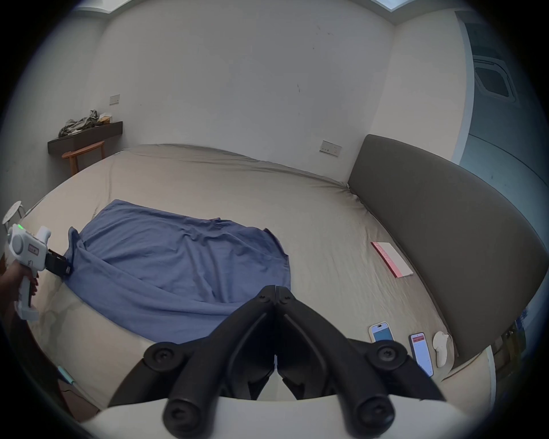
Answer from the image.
Question: I need the actual distance from the surface at 289,152 to the surface at 266,249, not the on-screen one. Use a full sentence.
Answer: A straight line from the surface at 289,152 to the surface at 266,249 would be 40.4 in long.

Question: I need the actual distance from the surface at 253,311 to the surface at 402,307, not the on-screen one. Use a full sentence.
Answer: A straight line from the surface at 253,311 to the surface at 402,307 would be 22.3 in long.

Question: I need the actual distance from the surface at 292,157 to the surface at 203,118, not the on-screen one. Use a full sentence.
Answer: A straight line from the surface at 292,157 to the surface at 203,118 would be 31.3 in long.

Question: What's the depth of the surface at 266,249 in this frame? Use a full sentence.
Answer: The camera depth at the surface at 266,249 is 17.0 in.

Question: I need to know which is nearer the camera, the surface at 402,307 or the surface at 292,157. Use a full sentence.
Answer: Of the surface at 402,307 and the surface at 292,157, the one in front from the camera's view is the surface at 402,307.

Question: What's the depth to the surface at 289,152? Use a full sentence.
Answer: Relative to the camera, the surface at 289,152 sits at a depth of 48.6 in.

Question: Find out if the surface at 324,175 is farther than 120 in from the camera
Answer yes or no.
Answer: No

Question: depth from camera for the surface at 203,118
Use a full sentence.
Answer: From where the picture was taken, the surface at 203,118 is about 41.5 in away.

